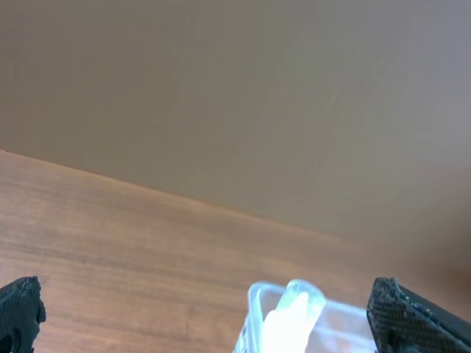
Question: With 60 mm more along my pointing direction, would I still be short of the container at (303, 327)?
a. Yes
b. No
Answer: a

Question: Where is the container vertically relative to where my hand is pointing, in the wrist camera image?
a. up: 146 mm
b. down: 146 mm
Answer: b

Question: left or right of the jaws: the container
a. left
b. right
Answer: b

